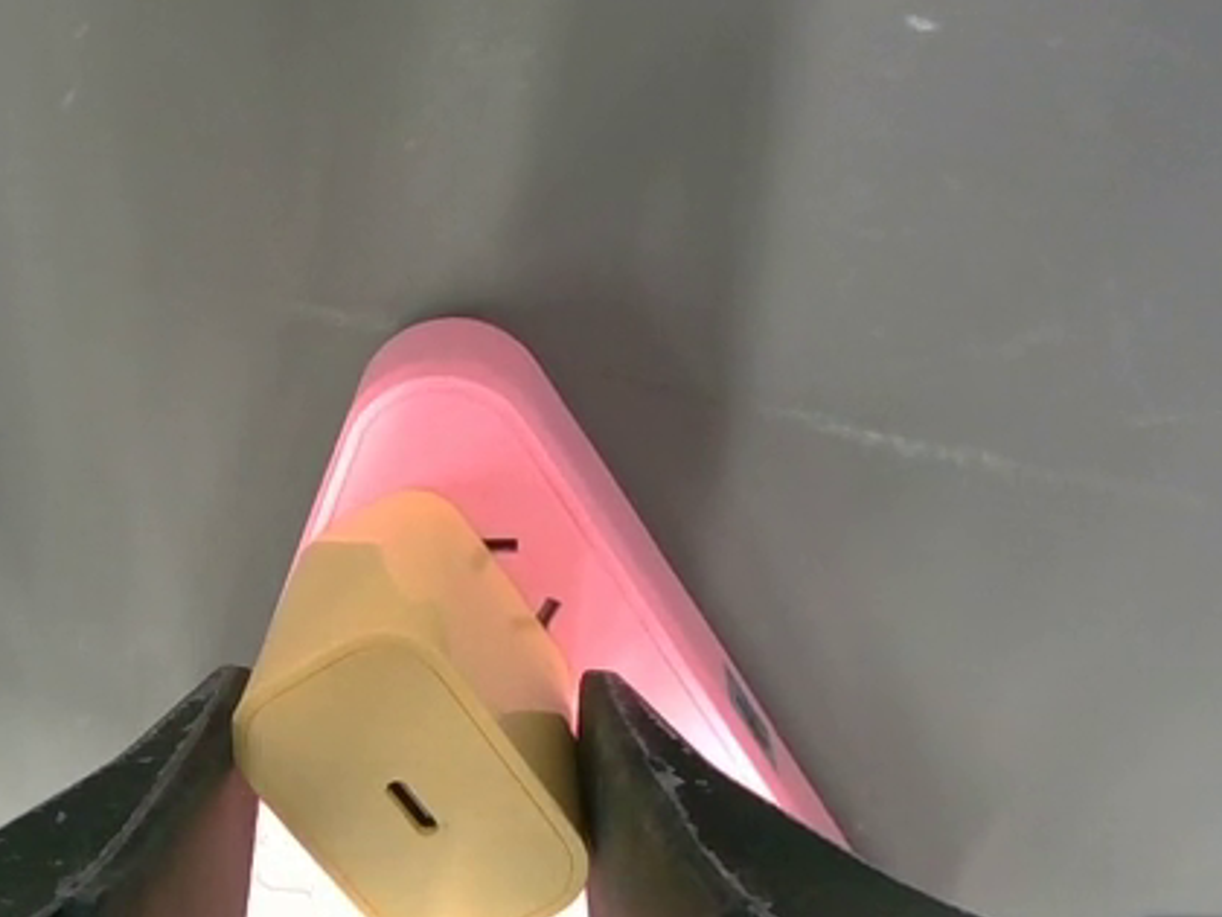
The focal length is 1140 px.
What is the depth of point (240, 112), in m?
0.169
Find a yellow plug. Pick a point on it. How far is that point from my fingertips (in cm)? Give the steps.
Where the fingertips would meet: pixel (422, 691), depth ≈ 14.9 cm
Yellow plug: pixel (402, 717), depth ≈ 12.0 cm
Ahead = object depth - fingertip depth = 12.0 - 14.9 = -2.9 cm
Right of the fingertips ≈ -0.1 cm
Down from the fingertips ≈ -0.1 cm
Straight-line distance = sqrt(ahead^2 + right^2 + down^2) = sqrt((-2.9)^2 + (-0.1)^2 + (-0.1)^2) = 2.9 cm
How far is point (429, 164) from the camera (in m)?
0.167
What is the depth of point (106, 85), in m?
0.172
